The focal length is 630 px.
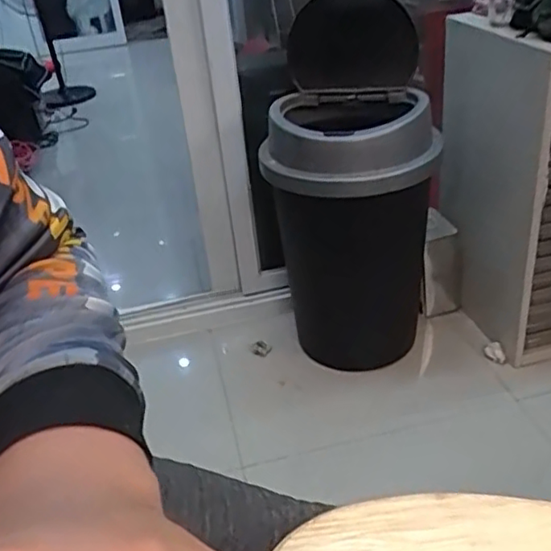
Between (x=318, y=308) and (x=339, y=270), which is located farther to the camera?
(x=318, y=308)

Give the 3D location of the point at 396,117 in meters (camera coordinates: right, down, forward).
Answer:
(0.253, -0.329, 1.305)

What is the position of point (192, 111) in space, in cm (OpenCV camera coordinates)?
(-18.7, -37.0, 140.9)

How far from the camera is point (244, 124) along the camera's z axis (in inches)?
55.77

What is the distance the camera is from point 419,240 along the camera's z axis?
1.272 meters

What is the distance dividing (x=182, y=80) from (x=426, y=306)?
2.861 feet

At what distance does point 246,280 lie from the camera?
65.19 inches

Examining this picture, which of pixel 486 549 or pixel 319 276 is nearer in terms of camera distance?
pixel 486 549

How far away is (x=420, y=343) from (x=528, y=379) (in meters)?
0.317

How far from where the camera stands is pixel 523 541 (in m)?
0.195

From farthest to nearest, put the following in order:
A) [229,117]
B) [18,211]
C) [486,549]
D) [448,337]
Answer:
[448,337], [229,117], [18,211], [486,549]

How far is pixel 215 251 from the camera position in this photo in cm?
161.6

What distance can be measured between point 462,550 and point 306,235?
44.21 inches

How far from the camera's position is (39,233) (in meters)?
0.348

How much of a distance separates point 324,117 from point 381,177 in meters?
0.239

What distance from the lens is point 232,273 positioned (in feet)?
5.409

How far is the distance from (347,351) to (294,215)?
351mm

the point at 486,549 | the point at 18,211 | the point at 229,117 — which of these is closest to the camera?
the point at 486,549

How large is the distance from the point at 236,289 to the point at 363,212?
1.797 feet

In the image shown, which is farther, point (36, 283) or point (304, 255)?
point (304, 255)

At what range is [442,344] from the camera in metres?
1.668

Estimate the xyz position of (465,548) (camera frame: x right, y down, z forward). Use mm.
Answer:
(59, 84, 193)

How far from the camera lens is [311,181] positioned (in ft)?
3.992
